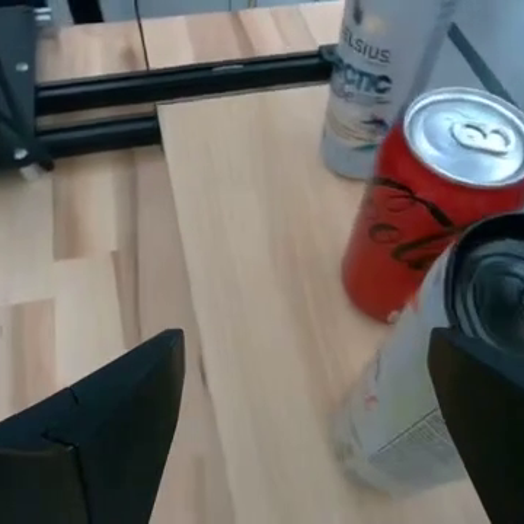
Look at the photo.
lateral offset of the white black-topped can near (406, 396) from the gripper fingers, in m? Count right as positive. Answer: 0.03
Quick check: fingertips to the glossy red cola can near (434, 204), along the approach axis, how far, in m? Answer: 0.08
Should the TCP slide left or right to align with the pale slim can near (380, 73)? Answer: right
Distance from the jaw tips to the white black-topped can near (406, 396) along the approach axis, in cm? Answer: 3
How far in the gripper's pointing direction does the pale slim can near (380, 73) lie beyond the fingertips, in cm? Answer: 18
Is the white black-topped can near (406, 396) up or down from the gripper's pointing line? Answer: down
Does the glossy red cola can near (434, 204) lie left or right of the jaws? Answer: right
